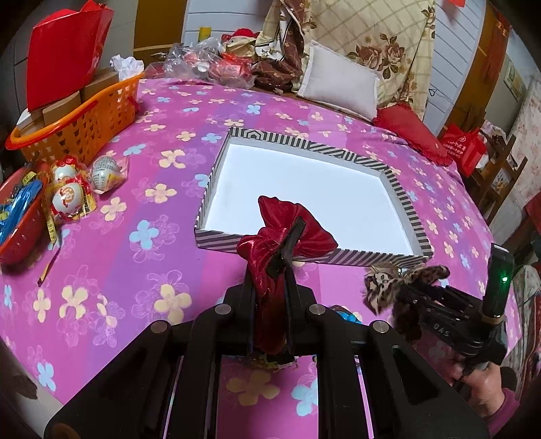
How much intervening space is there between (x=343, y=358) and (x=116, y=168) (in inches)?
12.82

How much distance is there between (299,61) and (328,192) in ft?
2.718

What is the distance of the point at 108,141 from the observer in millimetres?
315

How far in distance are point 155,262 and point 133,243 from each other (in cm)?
3.9

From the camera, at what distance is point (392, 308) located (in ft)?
0.692

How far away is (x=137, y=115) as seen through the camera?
15.46 inches

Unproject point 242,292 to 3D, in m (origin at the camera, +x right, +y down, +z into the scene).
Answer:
(-0.011, 0.032, 0.087)

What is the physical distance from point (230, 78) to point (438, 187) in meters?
0.852

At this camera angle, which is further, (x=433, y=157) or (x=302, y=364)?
(x=433, y=157)

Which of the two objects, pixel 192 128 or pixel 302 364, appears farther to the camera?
pixel 192 128

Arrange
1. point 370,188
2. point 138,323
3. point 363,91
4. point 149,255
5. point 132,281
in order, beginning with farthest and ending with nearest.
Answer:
point 363,91, point 370,188, point 149,255, point 132,281, point 138,323

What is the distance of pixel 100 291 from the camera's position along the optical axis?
158 millimetres

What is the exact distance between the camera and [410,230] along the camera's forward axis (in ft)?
0.959

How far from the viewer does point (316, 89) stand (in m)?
0.783

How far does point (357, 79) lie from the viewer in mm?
785

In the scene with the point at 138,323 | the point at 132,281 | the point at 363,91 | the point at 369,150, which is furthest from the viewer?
the point at 363,91

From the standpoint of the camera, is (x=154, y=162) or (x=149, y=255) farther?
(x=154, y=162)

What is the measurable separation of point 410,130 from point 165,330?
101.4cm

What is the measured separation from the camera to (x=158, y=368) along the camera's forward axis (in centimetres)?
4.5

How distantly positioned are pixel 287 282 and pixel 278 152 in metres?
0.315

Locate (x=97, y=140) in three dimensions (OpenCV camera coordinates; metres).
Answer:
(-0.320, -0.151, 0.272)

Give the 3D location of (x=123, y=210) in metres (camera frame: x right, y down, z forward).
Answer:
(-0.189, -0.014, 0.227)

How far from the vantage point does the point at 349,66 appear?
0.778 meters
